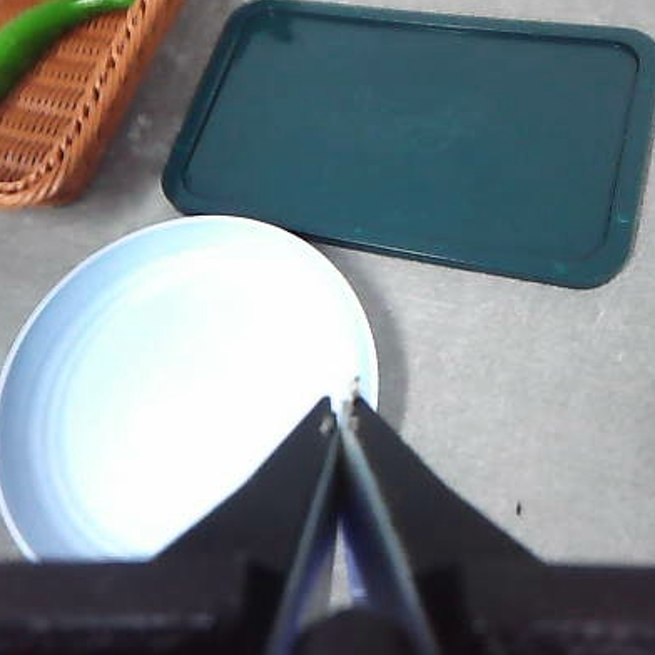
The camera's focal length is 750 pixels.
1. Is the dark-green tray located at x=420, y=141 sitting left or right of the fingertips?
Right
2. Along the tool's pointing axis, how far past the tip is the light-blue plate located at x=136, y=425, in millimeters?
223 millimetres
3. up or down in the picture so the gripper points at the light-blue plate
Down
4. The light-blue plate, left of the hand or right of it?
Left
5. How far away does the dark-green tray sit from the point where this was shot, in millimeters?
430 millimetres
